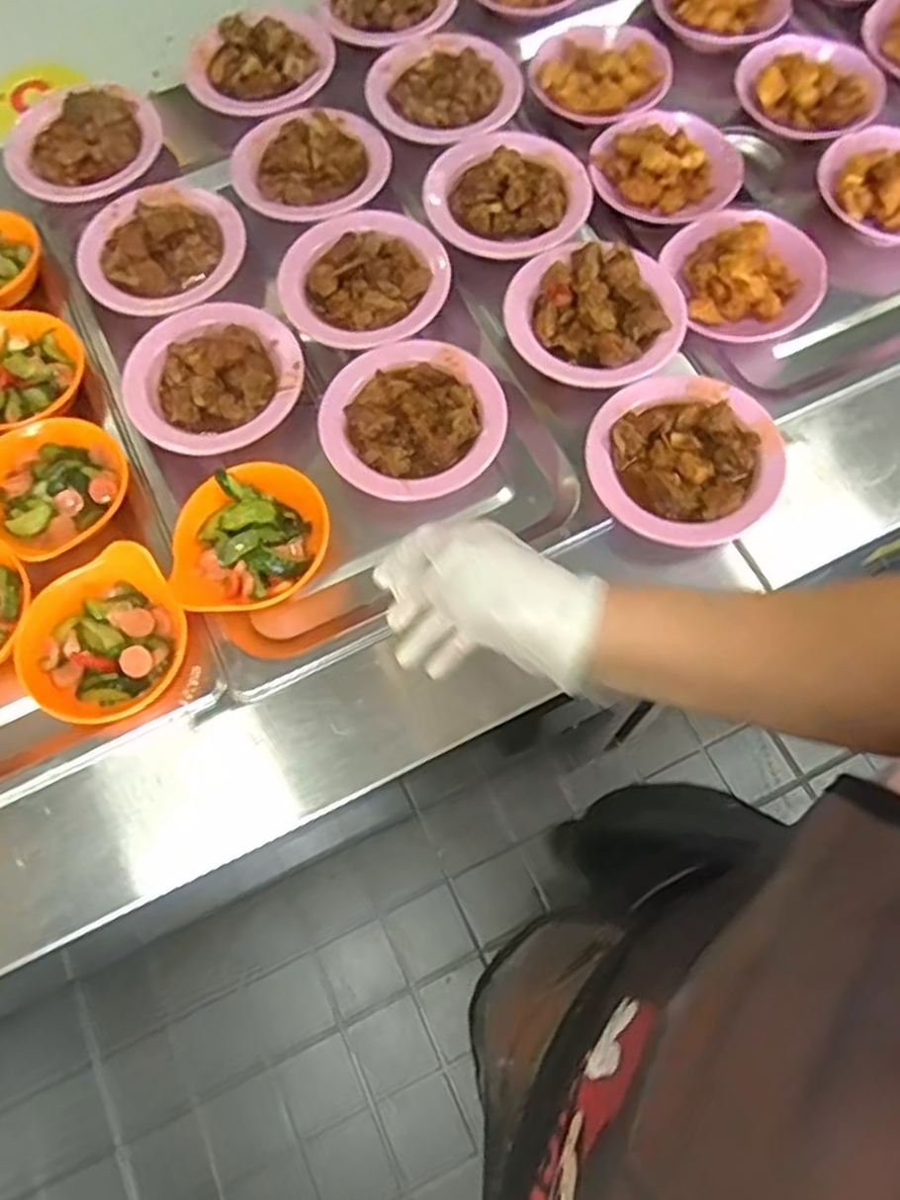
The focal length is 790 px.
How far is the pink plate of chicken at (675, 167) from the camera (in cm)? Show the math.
Edge pixels: (587, 167), (743, 167)
Real size ≈ 14.1 cm
Apparent size = 743 - 587 = 156 px
Depth = focal length · real size / apparent size = 790 · 14.1 / 156 = 71.4 cm
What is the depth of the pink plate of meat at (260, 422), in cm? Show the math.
Edge pixels: (121, 381), (304, 381)
Real size ≈ 15.1 cm
Apparent size = 304 - 121 = 183 px
Depth = focal length · real size / apparent size = 790 · 15.1 / 183 = 65.2 cm
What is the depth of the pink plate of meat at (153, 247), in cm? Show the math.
Edge pixels: (75, 251), (245, 250)
Real size ≈ 15.1 cm
Apparent size = √((245 - 75)² + (251 - 250)²) = 170 px
Depth = focal length · real size / apparent size = 790 · 15.1 / 170 = 70.2 cm
